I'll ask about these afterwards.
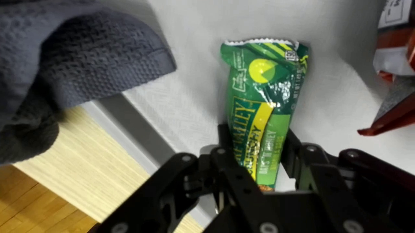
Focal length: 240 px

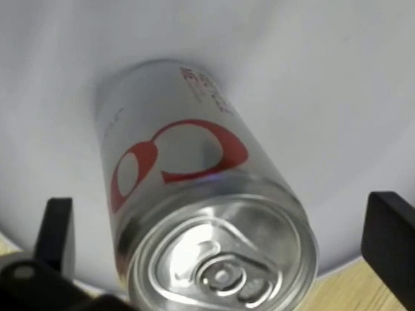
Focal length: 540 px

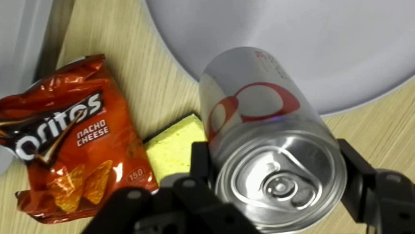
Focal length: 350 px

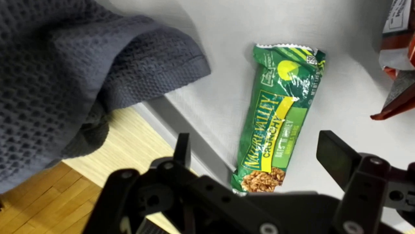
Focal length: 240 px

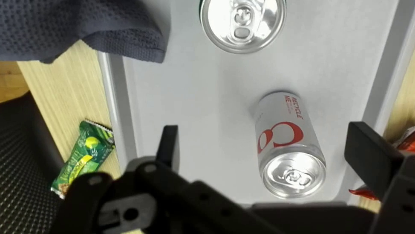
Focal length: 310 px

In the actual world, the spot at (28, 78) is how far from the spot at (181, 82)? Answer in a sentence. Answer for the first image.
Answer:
The actual distance between the spot at (28, 78) and the spot at (181, 82) is close to 8.4 centimeters.
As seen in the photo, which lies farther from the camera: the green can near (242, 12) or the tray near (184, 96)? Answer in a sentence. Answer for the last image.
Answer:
Of the pair the green can near (242, 12) and the tray near (184, 96), the one farther out is the tray.
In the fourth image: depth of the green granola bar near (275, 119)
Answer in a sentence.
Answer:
The green granola bar near (275, 119) sits 17.0 centimeters from the camera.
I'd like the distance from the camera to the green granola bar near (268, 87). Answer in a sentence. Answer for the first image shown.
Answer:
The distance from the camera to the green granola bar near (268, 87) comes out to 13.1 centimeters.
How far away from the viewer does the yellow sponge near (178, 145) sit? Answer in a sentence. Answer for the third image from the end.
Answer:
Looking through the camera, the yellow sponge near (178, 145) is about 30.9 centimeters away.
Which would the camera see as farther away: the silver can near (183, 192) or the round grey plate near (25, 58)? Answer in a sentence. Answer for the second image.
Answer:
Given the silver can near (183, 192) and the round grey plate near (25, 58), the farther one from the lens is the round grey plate.
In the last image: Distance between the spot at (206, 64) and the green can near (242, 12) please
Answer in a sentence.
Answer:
The 3D distance between the spot at (206, 64) and the green can near (242, 12) comes to 13.9 centimeters.
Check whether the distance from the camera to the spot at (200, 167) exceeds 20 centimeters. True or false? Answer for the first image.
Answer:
False
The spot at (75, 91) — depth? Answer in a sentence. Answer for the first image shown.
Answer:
Relative to the camera, the spot at (75, 91) sits at a depth of 14.5 centimeters.
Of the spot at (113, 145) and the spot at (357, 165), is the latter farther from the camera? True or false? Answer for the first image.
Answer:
False
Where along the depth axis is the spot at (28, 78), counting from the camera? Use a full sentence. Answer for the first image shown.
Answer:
The distance from the camera to the spot at (28, 78) comes out to 12.5 centimeters.
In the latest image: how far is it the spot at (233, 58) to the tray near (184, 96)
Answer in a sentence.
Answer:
A straight line from the spot at (233, 58) to the tray near (184, 96) would be 7.1 centimeters long.
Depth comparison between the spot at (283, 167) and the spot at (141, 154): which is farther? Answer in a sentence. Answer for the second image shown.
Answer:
Seen from the camera, of the spot at (283, 167) and the spot at (141, 154) the further one is the spot at (283, 167).
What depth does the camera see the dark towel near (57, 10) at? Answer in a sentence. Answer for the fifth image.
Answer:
In camera coordinates, the dark towel near (57, 10) has a depth of 23.7 centimeters.
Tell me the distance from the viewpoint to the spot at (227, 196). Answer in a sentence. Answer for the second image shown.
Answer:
The distance from the camera to the spot at (227, 196) is 13.9 centimeters.
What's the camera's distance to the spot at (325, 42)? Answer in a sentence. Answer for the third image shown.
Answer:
The range from the camera to the spot at (325, 42) is 28.6 centimeters.
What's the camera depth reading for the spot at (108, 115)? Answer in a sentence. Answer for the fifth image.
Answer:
The picture puts the spot at (108, 115) at a depth of 37.6 centimeters.
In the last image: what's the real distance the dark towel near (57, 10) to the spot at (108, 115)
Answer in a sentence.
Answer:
The real-world distance between the dark towel near (57, 10) and the spot at (108, 115) is approximately 16.0 centimeters.
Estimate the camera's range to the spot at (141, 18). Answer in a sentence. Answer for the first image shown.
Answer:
Along the camera's viewing axis, the spot at (141, 18) is 14.4 centimeters out.
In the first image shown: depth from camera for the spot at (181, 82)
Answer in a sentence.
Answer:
The picture puts the spot at (181, 82) at a depth of 15.9 centimeters.
